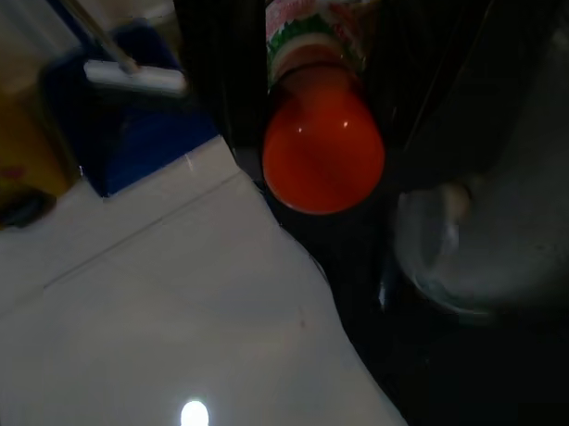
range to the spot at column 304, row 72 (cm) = 8.4
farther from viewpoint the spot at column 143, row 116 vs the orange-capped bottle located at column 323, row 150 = spot at column 143, row 116
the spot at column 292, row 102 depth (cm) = 7.6
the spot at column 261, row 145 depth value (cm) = 7.9
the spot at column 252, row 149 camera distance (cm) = 8.0
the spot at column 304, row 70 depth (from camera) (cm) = 8.5
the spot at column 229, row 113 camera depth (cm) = 7.3
